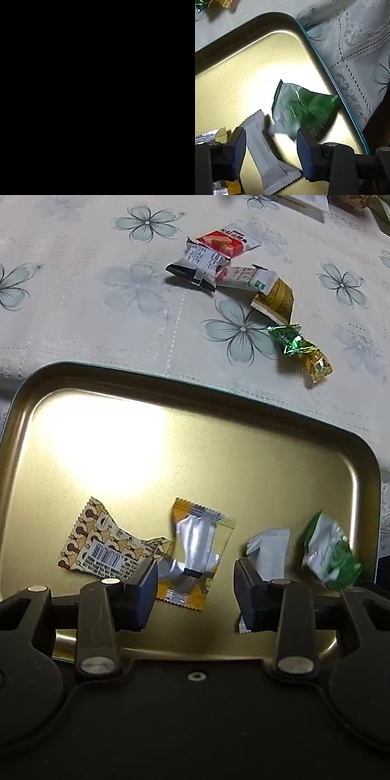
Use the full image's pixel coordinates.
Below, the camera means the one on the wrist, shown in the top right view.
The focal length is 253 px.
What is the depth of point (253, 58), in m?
0.295
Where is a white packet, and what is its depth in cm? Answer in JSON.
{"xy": [271, 164], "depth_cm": 23.5}
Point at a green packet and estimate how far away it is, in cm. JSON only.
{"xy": [299, 108], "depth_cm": 23.9}
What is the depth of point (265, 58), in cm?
29.1
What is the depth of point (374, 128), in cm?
50.0
